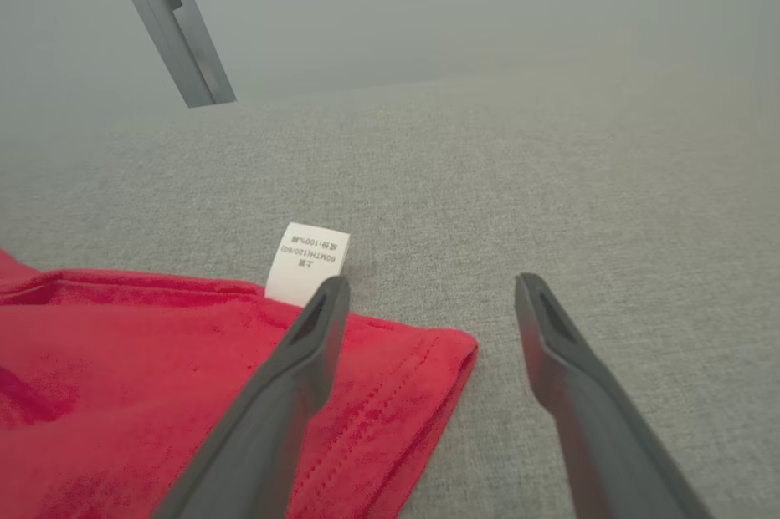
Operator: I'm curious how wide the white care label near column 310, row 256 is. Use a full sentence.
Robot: The estimated width of the white care label near column 310, row 256 is 0.025 m.
